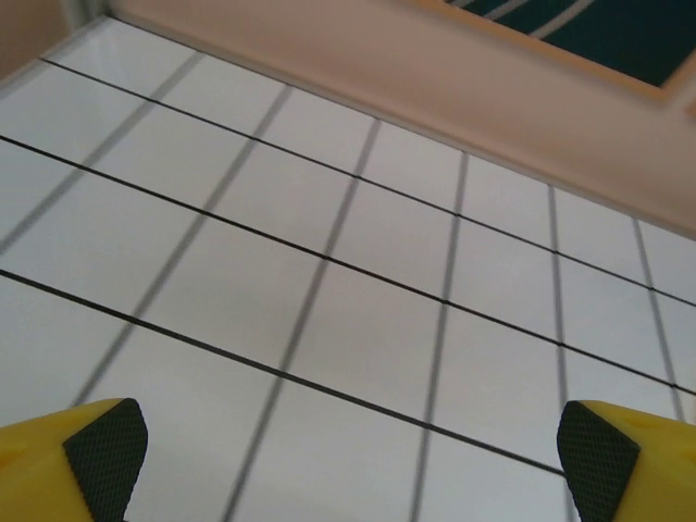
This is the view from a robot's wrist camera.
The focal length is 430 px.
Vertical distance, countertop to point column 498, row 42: 9.9 cm
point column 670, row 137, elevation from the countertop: 7.5 cm
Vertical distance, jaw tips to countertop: 17.3 cm
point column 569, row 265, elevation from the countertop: 0.0 cm
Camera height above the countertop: 26.6 cm
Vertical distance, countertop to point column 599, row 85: 9.6 cm
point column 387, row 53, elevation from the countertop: 5.1 cm
